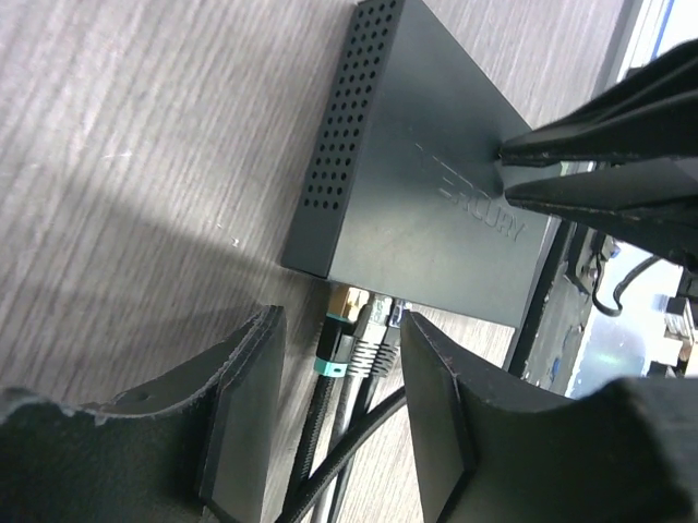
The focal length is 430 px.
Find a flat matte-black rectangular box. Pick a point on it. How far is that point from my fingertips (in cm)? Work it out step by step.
Where the fingertips would meet: pixel (340, 316), depth ≈ 14.9 cm
Flat matte-black rectangular box: pixel (436, 163), depth ≈ 16.4 cm
Forward = object depth - fingertip depth = 16.4 - 14.9 = 1.5 cm
Right of the fingertips ≈ 3.7 cm
Down from the fingertips ≈ -5.6 cm
Total distance = √(forward² + right² + down²) = √(1.5² + 3.7² + (-5.6)²) = 6.9 cm
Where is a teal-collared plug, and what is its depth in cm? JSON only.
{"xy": [333, 351], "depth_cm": 15.4}
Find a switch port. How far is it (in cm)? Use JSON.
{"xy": [354, 292], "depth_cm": 15.6}
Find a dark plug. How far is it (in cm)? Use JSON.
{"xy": [388, 348], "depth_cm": 17.7}
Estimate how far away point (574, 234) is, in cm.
34.7
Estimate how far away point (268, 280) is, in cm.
15.0
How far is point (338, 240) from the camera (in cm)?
13.5
